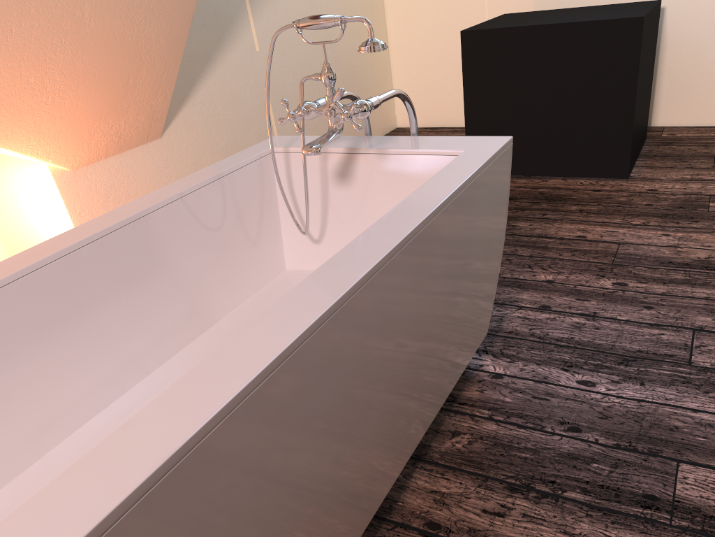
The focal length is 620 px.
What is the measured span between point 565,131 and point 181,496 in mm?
3032

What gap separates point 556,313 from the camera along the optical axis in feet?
6.95

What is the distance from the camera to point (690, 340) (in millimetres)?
1885

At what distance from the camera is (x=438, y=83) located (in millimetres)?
4571

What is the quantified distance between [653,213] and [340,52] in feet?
7.44

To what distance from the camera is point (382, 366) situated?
3.80ft

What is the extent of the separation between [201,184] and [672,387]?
1.40 metres

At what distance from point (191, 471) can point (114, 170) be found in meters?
2.17

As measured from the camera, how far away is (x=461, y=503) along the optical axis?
145cm

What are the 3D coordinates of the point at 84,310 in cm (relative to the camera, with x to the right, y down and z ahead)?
(-61, 4, 138)

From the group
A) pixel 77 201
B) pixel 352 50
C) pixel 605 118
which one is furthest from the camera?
pixel 352 50

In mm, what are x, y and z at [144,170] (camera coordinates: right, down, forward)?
(-942, -543, 2733)

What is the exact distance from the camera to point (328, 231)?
6.28 ft

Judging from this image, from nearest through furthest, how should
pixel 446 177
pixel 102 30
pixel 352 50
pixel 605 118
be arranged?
pixel 446 177 → pixel 102 30 → pixel 605 118 → pixel 352 50

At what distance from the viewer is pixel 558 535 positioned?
1.34 metres

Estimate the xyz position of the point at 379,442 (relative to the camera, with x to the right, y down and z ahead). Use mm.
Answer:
(44, 298, 1234)

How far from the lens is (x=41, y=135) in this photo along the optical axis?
2.14m

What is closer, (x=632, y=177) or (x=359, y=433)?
(x=359, y=433)

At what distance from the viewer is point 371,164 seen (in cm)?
178

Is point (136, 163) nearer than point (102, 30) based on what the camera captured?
No

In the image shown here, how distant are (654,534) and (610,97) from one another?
237 cm

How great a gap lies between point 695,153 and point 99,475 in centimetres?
365

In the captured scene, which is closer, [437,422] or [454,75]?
[437,422]
